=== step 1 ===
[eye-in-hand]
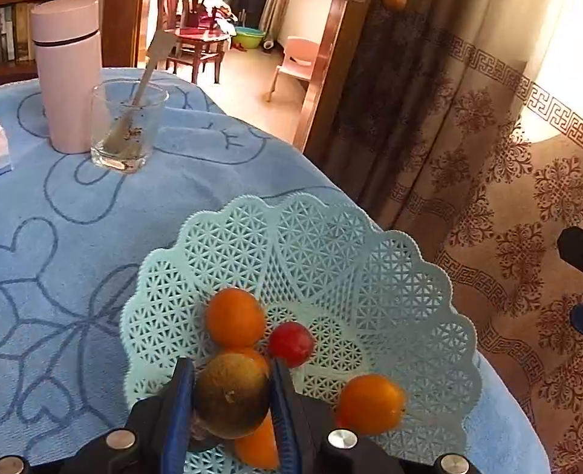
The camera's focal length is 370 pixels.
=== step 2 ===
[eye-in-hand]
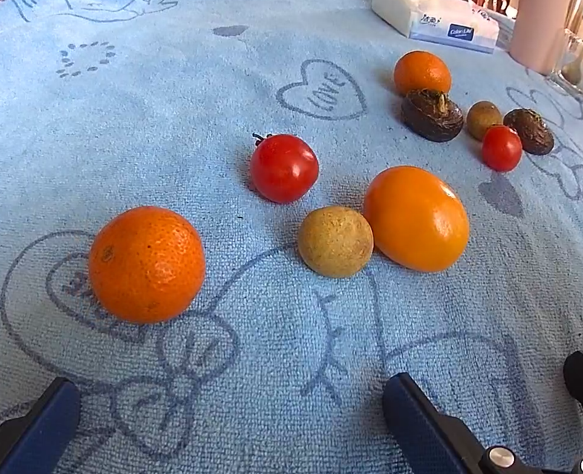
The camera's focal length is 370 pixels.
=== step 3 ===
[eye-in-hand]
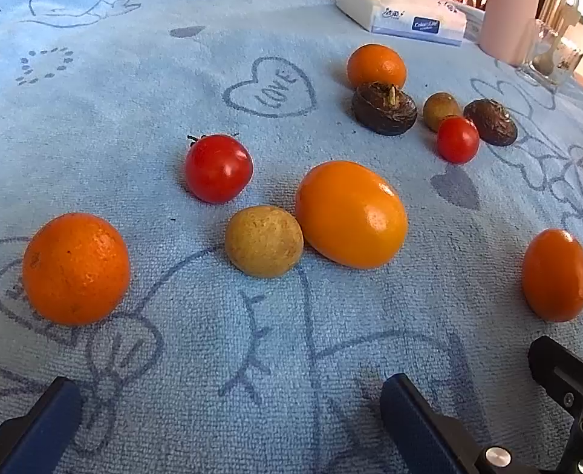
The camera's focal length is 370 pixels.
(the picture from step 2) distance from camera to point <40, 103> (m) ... 0.194
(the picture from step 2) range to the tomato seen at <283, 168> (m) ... 0.148
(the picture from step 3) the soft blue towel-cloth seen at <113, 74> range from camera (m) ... 0.225
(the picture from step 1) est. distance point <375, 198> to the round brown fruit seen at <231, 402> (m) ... 1.052
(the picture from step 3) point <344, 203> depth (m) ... 0.128
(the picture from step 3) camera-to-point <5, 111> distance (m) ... 0.185
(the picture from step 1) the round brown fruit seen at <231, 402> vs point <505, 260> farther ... point <505, 260>
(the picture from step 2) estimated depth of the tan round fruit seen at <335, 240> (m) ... 0.124
